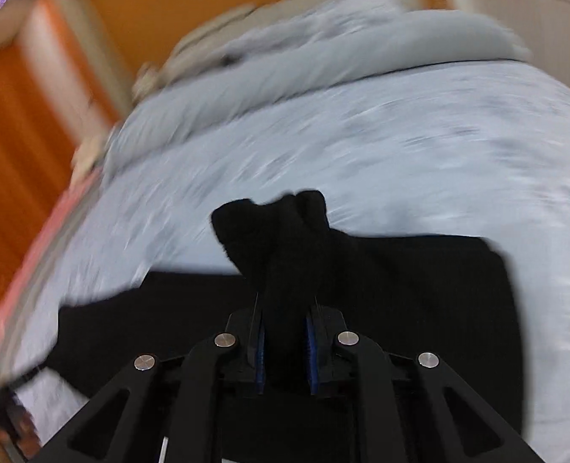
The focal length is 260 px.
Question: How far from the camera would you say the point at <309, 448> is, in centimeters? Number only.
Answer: 14.4

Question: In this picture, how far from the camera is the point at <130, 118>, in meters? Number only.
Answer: 1.022

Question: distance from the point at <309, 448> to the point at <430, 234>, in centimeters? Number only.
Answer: 22.9

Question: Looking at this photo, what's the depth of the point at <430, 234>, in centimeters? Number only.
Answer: 24.5

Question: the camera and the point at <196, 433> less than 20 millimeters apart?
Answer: No

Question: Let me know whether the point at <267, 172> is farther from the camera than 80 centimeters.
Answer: No

